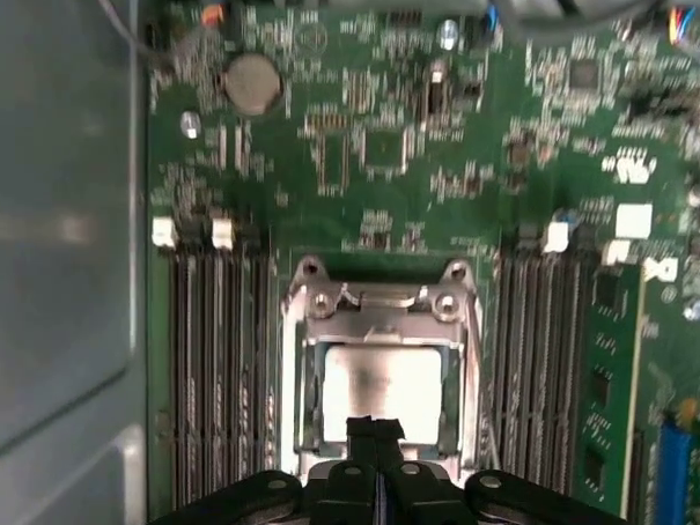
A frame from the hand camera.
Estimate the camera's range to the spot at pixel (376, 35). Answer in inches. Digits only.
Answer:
6.7
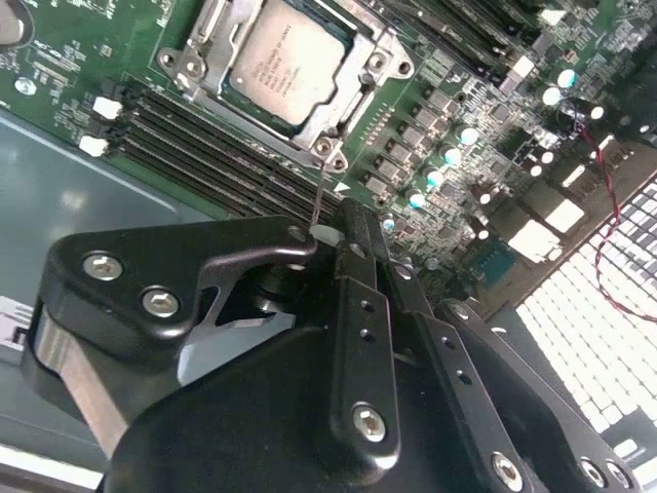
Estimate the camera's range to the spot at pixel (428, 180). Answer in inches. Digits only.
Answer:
8.4
